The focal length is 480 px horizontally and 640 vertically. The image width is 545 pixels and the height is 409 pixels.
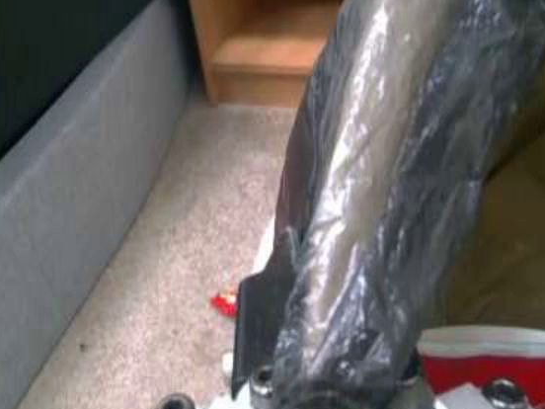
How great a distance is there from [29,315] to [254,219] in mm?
342

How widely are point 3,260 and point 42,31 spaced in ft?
0.719

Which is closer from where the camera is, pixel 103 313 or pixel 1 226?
pixel 1 226

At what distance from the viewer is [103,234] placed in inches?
29.27

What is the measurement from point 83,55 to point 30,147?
0.136m

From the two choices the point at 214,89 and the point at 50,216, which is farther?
the point at 214,89

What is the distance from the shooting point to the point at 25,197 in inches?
23.43

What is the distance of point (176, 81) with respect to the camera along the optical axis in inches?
36.16

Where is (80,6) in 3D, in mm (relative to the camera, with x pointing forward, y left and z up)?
(672, 262, 202)

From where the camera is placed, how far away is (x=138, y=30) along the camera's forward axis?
793mm

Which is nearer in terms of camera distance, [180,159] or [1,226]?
[1,226]

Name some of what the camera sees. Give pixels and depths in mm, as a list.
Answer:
- small red scrap [222,303]: 664 mm

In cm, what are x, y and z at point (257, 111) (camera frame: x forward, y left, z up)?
(98.3, 3.0, 13.9)

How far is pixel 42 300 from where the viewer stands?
63.9 centimetres

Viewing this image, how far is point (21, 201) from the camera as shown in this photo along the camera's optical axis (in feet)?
1.930

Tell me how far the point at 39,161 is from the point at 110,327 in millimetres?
198

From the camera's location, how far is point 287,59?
3.070 feet

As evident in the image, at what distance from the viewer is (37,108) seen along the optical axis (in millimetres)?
624
